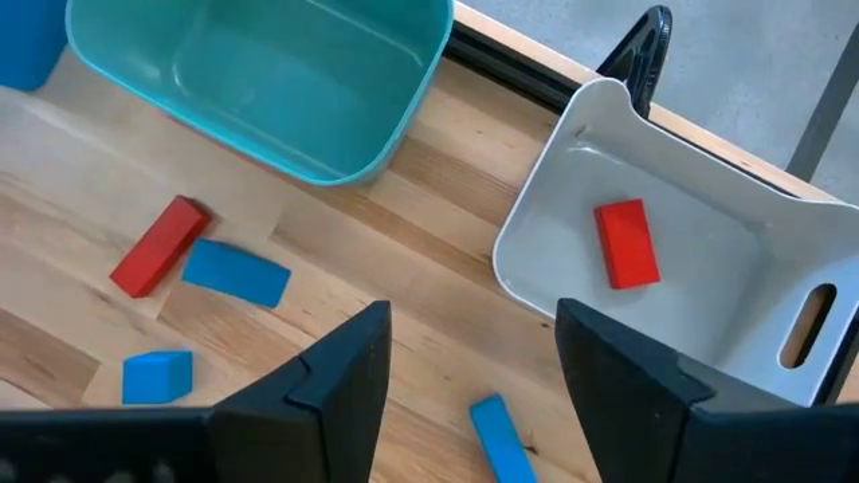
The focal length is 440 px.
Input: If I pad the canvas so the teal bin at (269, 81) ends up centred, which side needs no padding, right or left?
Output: right
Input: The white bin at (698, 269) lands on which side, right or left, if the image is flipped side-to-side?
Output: left
